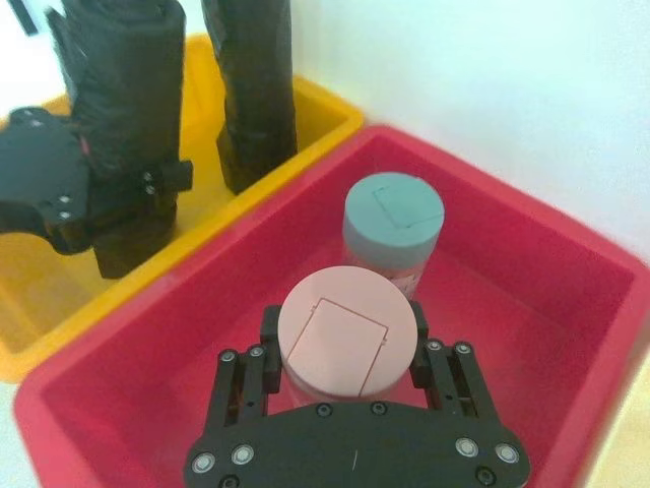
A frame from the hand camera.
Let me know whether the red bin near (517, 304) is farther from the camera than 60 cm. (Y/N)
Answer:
N
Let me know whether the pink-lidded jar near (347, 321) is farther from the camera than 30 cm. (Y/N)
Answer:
N
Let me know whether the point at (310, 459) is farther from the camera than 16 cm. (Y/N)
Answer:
N
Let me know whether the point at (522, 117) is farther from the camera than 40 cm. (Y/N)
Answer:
N
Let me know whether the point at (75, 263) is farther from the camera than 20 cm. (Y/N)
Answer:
Y
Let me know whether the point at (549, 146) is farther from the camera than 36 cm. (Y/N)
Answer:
N
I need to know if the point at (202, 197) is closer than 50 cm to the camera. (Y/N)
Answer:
Y
